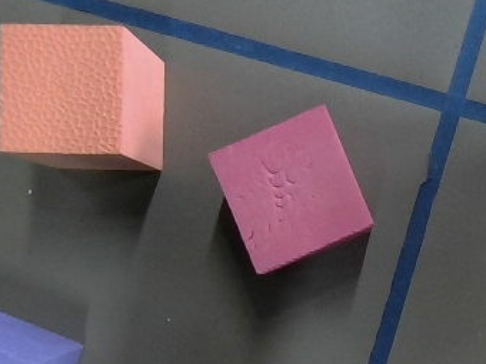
[request] The red block @ [292, 189] less wide than 89 millimetres? Return a boolean.
[reply] true
[request] Report the point-to-point distance between the red block @ [292, 189] and the orange block @ [77, 90].
[reply] 110 millimetres
